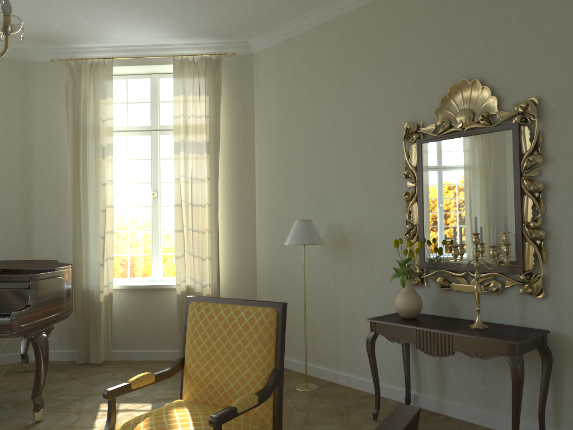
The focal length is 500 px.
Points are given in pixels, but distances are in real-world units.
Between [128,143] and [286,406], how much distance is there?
3.70 metres

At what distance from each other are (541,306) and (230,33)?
4.03 m

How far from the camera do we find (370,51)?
446 cm

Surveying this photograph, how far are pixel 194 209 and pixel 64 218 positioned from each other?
159 cm

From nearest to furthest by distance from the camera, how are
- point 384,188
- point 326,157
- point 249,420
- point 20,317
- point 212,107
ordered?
point 249,420, point 20,317, point 384,188, point 326,157, point 212,107

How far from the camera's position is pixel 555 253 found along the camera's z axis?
330cm

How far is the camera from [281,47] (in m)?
5.36

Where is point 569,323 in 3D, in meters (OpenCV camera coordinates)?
(1.84, 0.70, 3.23)

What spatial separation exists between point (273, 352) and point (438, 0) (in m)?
3.09

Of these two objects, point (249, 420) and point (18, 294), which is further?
point (18, 294)

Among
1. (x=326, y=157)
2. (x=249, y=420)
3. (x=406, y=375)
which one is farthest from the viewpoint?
(x=326, y=157)

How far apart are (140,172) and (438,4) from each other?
151 inches

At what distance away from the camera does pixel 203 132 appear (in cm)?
556

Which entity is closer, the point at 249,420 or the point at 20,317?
the point at 249,420

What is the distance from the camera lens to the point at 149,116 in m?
6.08

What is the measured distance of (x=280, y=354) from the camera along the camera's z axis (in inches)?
98.1

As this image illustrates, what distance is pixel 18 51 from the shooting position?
573 centimetres

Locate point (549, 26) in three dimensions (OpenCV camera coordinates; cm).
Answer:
(177, -127, 334)

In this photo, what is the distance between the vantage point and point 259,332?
99.4 inches

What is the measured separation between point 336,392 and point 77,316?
2989 mm

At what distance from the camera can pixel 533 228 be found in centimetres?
334

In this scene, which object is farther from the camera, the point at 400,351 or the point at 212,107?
the point at 212,107

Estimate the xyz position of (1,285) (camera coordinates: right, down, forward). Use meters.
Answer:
(-2.16, 0.54, 3.77)
